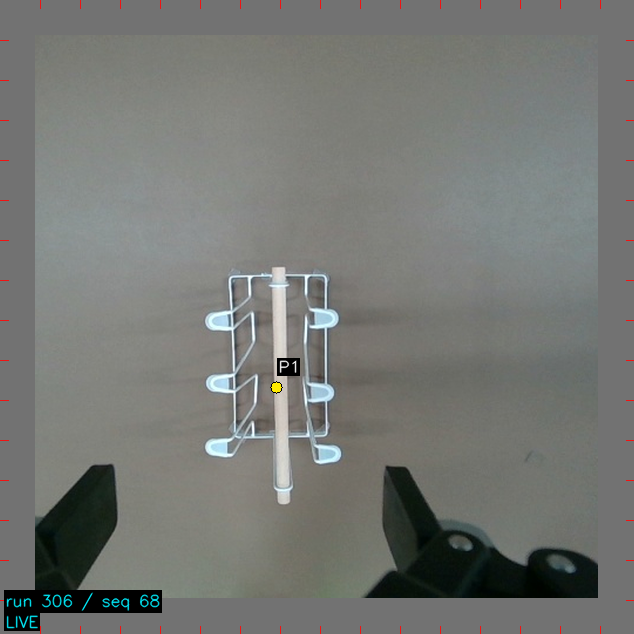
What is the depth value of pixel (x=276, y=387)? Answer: Looks like 46.1 cm.
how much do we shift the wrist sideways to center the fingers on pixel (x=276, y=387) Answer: I'd say 0.8 cm to the right.
